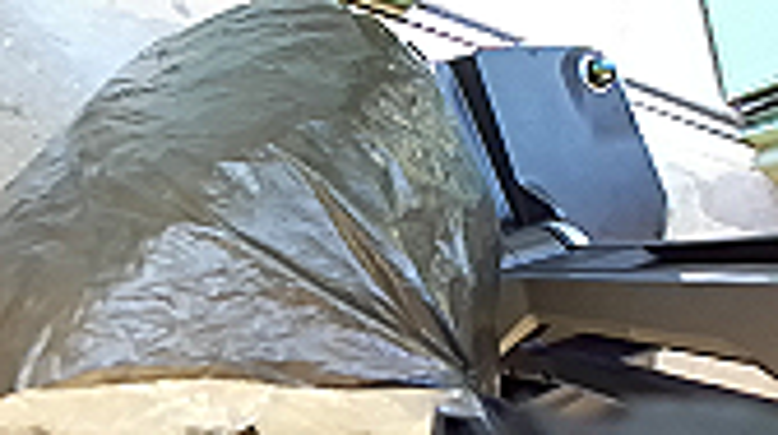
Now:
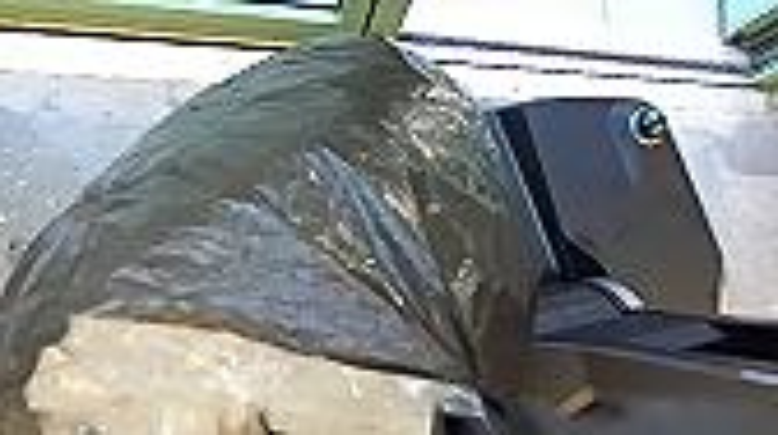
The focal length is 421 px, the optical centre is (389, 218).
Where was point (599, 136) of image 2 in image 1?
[551, 84]
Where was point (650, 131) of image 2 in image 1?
[600, 80]
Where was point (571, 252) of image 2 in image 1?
[524, 197]
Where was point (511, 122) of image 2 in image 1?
[465, 72]
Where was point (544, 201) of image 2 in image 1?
[497, 150]
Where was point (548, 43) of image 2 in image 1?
out of view
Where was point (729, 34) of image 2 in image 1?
out of view
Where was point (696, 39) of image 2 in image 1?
out of view
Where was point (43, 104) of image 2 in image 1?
out of view
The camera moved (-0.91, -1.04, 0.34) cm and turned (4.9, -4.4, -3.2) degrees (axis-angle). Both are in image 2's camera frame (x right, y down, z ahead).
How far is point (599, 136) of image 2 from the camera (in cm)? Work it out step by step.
In image 1: (551, 84)
Lens distortion: small
Without the rotation = (551, 84) rotated by (-4.9, 4.4, 3.2) degrees = (592, 129)
Shift in x = 592 - 599 = -7 px, too small to triangulate
Depth by eye ≈ 57.1 cm
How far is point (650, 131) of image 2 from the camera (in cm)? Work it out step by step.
In image 1: (600, 80)
Lens distortion: small
Without the rotation = (600, 80) rotated by (-4.9, 4.4, 3.2) degrees = (643, 127)
Shift in x = 643 - 650 = -7 px, too small to triangulate
Depth by eye ≈ 57.9 cm
